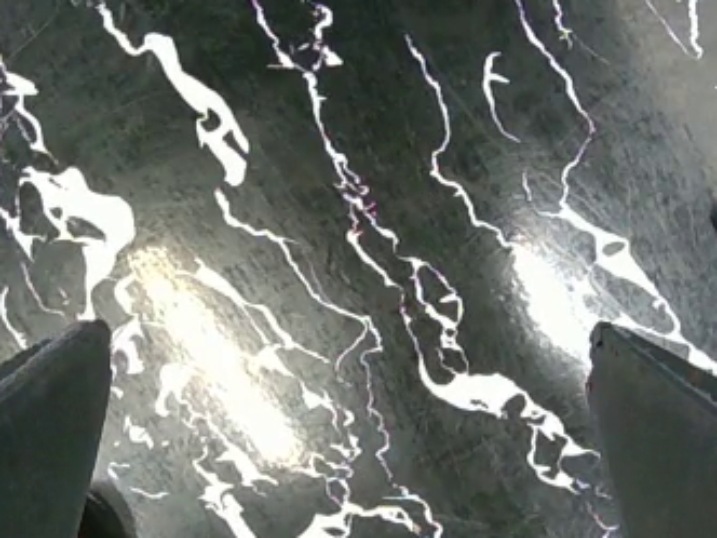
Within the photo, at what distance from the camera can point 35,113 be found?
26.3cm

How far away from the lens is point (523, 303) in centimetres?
27.1

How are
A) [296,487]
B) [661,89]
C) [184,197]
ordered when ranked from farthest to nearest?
[296,487], [184,197], [661,89]

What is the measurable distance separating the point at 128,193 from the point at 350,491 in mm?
128

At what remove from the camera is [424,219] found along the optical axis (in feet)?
0.869

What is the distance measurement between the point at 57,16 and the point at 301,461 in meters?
0.166

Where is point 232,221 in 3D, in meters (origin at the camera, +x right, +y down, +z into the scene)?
(-0.040, -0.015, 0.270)

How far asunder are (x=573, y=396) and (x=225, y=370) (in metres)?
0.116

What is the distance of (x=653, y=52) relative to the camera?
24.3 cm

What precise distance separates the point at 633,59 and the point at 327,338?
0.129m

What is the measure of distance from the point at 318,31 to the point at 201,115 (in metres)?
0.045

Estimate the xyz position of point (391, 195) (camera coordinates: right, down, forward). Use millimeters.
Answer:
(10, -23, 263)

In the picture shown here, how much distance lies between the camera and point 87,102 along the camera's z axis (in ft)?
0.856

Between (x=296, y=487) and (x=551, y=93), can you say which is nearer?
(x=551, y=93)

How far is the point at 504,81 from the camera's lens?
249 millimetres

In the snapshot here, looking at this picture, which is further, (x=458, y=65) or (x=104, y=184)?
(x=104, y=184)

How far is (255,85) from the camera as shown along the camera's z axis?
255mm

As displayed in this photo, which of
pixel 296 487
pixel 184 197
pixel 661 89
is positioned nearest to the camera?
pixel 661 89

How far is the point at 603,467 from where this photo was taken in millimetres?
288

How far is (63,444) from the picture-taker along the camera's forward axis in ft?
0.422

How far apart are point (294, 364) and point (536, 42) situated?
12.9 cm

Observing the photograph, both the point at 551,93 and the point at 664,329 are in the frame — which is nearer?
the point at 551,93

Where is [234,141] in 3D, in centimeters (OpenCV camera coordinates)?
(-3.9, -4.0, 26.1)
